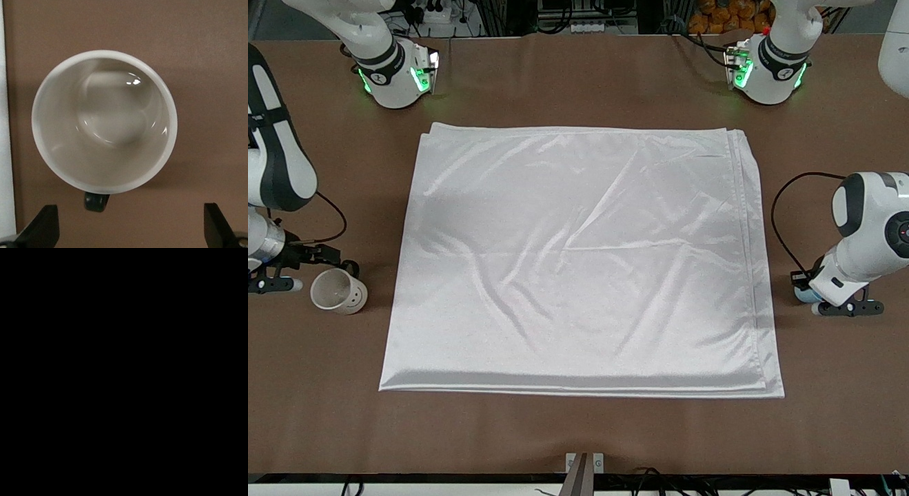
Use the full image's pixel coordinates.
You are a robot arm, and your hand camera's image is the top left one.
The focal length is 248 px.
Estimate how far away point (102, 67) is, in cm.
23.7
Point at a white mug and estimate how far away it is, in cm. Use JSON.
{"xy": [104, 121], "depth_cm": 24.7}
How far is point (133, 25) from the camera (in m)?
0.230
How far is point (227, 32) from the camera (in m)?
0.230
